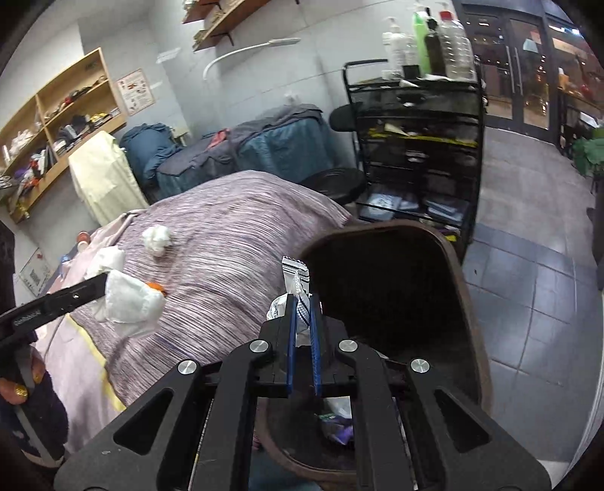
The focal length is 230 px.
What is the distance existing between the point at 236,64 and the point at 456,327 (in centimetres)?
190.0

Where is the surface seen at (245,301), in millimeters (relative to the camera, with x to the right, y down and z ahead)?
(-60, 61, 235)

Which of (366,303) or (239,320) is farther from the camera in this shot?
(366,303)

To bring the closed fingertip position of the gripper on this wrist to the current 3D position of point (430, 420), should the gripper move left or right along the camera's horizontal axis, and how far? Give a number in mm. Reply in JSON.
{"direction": "right", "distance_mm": 34}

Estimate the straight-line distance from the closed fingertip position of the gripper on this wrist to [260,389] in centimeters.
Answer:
6.6

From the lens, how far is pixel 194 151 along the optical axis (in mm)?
1544

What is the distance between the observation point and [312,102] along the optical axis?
115.7cm

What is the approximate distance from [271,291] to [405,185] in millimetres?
535

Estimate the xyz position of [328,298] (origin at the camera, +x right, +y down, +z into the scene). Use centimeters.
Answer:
(4.2, 9.1, 38.3)

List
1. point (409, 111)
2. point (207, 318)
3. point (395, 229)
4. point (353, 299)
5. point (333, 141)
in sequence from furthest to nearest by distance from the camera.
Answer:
point (333, 141), point (409, 111), point (353, 299), point (395, 229), point (207, 318)

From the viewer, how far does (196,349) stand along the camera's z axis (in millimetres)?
184

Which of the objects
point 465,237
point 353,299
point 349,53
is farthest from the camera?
point 349,53

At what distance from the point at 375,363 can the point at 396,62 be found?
0.73 m

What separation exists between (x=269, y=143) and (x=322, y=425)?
94.2cm

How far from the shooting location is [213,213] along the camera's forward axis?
0.35 m

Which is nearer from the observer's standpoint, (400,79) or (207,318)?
(207,318)

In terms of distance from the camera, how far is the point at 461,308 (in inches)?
7.40

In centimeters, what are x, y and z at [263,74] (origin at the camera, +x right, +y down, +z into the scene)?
(-26.2, -111.7, 122.3)

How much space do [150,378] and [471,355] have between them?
0.29 meters

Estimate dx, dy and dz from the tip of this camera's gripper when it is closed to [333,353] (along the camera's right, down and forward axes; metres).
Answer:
(0.010, 0.005, -0.049)

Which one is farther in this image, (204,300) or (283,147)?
(283,147)

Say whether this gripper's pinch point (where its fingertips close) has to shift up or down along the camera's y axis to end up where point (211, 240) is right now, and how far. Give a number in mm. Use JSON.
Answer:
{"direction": "up", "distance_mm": 42}

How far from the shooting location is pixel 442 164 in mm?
482

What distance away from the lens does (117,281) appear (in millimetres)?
125

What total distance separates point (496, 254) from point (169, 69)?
11.824 feet

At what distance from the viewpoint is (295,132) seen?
95.6cm

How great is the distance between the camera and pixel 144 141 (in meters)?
1.93
